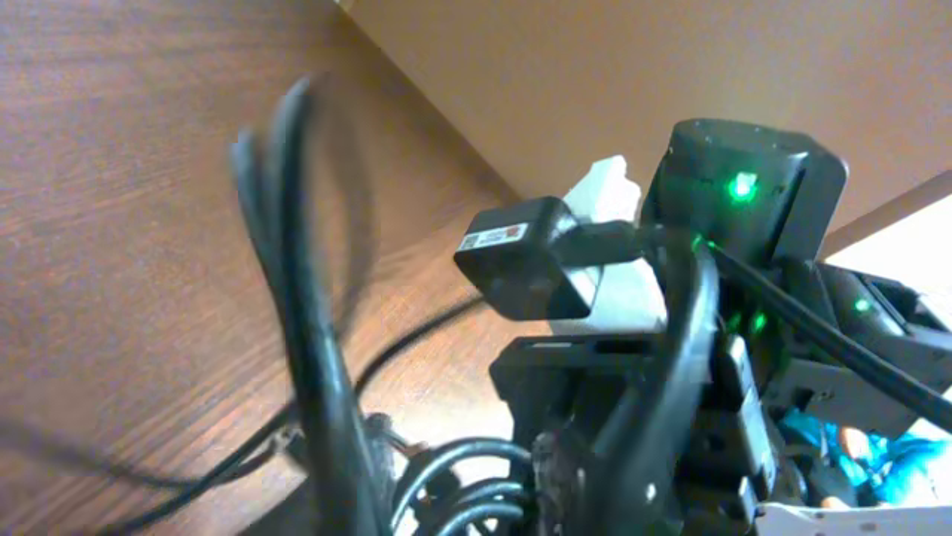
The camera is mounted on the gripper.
[request] If I slice the image with a vertical cut through the gripper, which piece, left or right, would not contain the green light at pixel (741, 186)?
[reply] left
[request] Does a push to the left in the image carry the green light at pixel (741, 186) toward or away from the label at pixel (503, 235)?
[reply] toward
